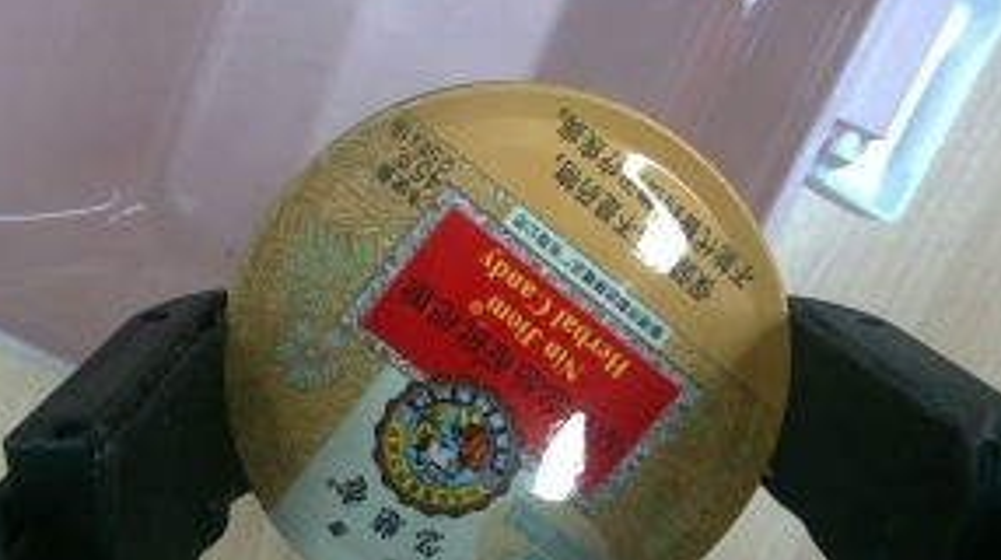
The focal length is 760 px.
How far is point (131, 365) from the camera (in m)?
0.079
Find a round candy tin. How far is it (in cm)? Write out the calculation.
Location: (509, 362)
Edges: (229, 360), (789, 360)
Apparent size = 789 − 229 = 560 px
True size ≈ 6.8 cm
Depth = focal length × true size / apparent size = 760 × 6.8 / 560 = 9.2 cm
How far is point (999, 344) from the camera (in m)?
0.245
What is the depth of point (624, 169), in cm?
8.5
